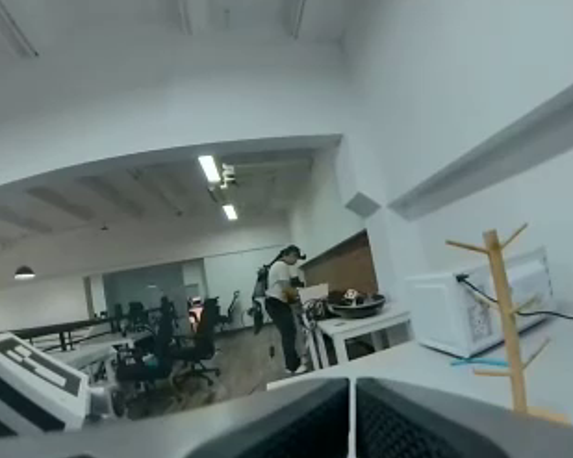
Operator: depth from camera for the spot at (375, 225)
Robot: 2.10 m
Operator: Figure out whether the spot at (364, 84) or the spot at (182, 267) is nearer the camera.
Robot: the spot at (364, 84)
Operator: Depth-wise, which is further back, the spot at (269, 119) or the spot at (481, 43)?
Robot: the spot at (269, 119)
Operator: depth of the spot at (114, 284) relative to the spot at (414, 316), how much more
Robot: 4.41 m
